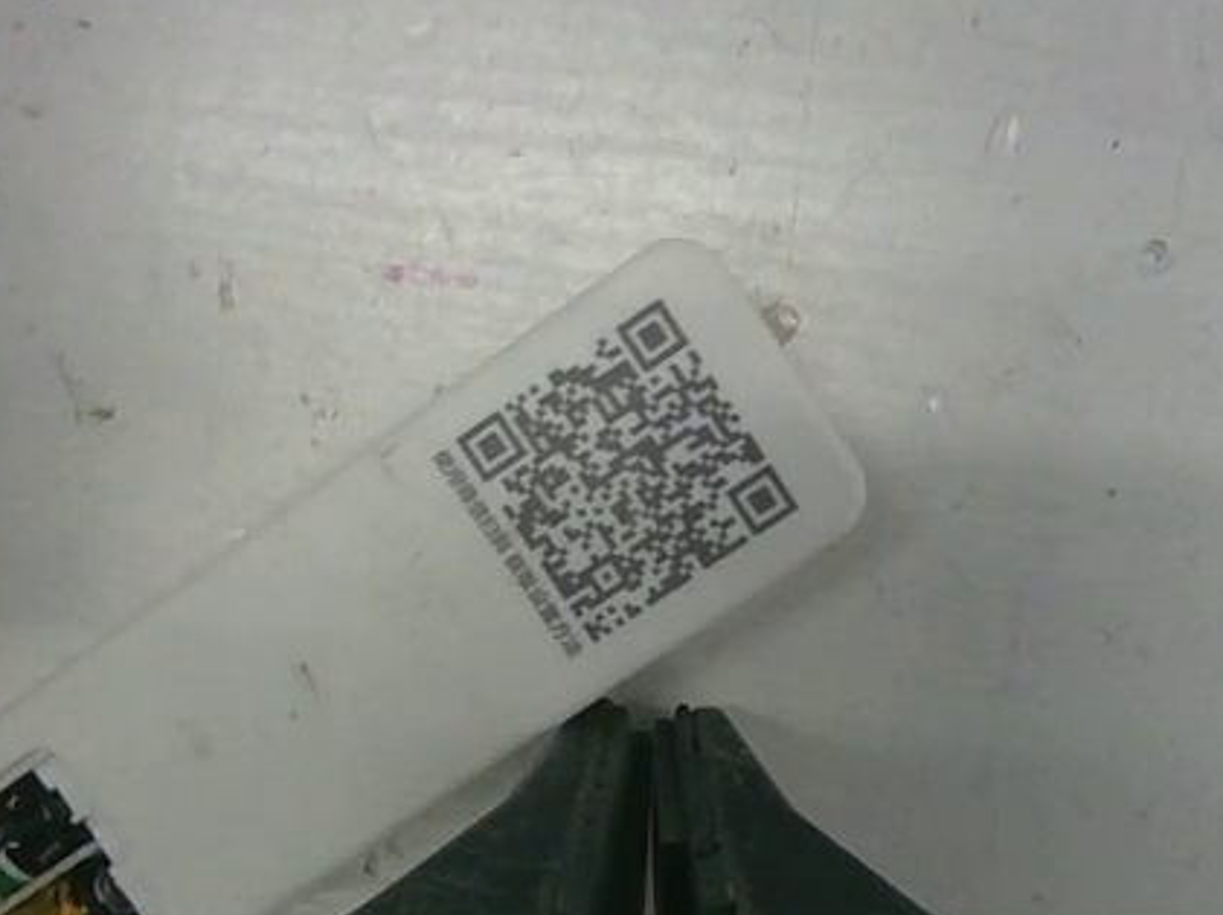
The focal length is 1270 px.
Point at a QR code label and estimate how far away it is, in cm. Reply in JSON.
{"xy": [617, 486], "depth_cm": 12.8}
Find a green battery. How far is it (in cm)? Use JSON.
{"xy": [18, 835], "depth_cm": 13.6}
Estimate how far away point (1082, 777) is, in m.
0.150
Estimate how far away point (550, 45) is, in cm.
14.3
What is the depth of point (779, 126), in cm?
14.3
